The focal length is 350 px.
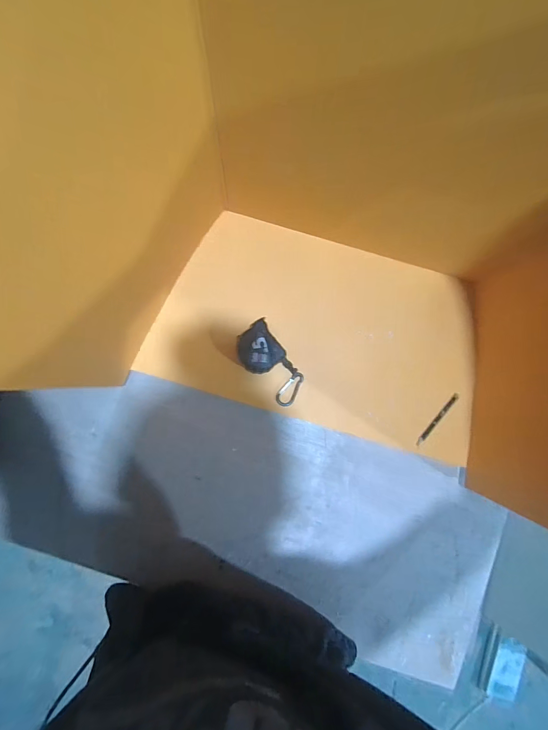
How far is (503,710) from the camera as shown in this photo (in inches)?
51.76

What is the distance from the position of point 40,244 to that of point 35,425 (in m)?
0.389

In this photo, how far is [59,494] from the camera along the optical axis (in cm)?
56.2

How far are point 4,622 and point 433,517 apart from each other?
1.666m

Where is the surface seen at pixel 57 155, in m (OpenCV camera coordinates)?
(-0.160, -0.155, 0.257)

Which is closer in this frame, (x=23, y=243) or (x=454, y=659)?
(x=23, y=243)

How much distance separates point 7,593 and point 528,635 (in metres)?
1.969

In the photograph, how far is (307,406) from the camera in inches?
22.98

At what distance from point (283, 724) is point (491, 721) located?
174.3cm

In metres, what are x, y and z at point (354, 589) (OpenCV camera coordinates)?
(0.131, 0.366, 0.565)

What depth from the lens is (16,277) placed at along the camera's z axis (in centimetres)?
25.8

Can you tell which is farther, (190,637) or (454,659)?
(454,659)

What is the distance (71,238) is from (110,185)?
0.058 m

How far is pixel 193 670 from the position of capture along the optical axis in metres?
0.271

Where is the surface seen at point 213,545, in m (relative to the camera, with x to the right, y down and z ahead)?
(-0.097, 0.290, 0.560)

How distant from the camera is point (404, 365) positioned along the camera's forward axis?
22.52 inches

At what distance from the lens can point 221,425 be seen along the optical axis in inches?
22.37

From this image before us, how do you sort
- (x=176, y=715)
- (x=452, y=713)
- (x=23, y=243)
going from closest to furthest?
(x=176, y=715) → (x=23, y=243) → (x=452, y=713)

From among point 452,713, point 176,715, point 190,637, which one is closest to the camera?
point 176,715

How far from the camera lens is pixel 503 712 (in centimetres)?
131.3

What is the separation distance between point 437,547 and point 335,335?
392 millimetres

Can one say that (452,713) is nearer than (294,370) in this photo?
No

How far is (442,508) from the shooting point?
0.579m
